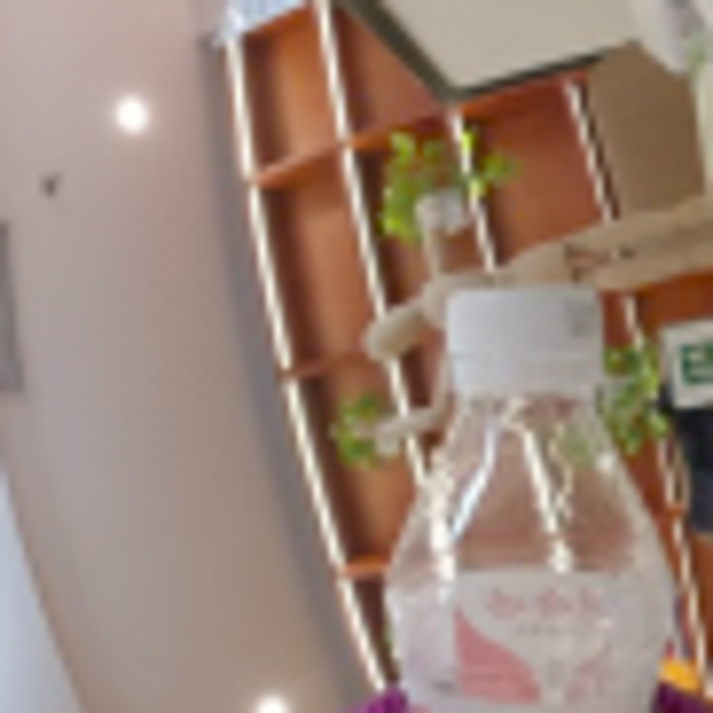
Is pixel (419, 66) nearer to the camera than pixel (685, 528), or the other way round?
1: pixel (685, 528)
2: pixel (419, 66)
2

Range to pixel (35, 176)?
1: 0.2 metres
2: 0.9 metres
3: 0.4 metres
4: 1.9 metres
4

Work out how far pixel (278, 568) is from the camera's viewpoint.
1: 14.3 metres
2: 8.1 metres
3: 2.6 metres
4: 4.6 metres
3

